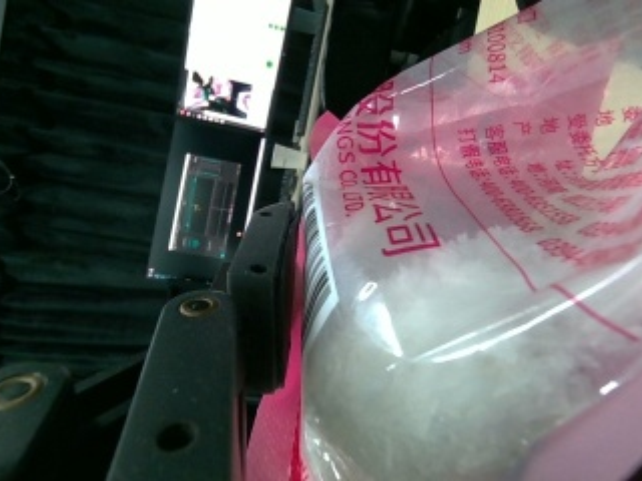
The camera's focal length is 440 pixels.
Of the surface at x=215, y=111 and the surface at x=161, y=123, the one sitting further away is the surface at x=161, y=123.
Between the surface at x=221, y=233 and the surface at x=133, y=129, the one closer to the camera is the surface at x=221, y=233.
The distance from the camera to the surface at x=9, y=255 is 2.00m.
As the crow flies, the surface at x=161, y=123 to the surface at x=51, y=123 is 0.48m.
In this image, the depth of the surface at x=51, y=123 is roughly 1.98m.
The distance from the camera to the surface at x=17, y=93 is 1.96m.
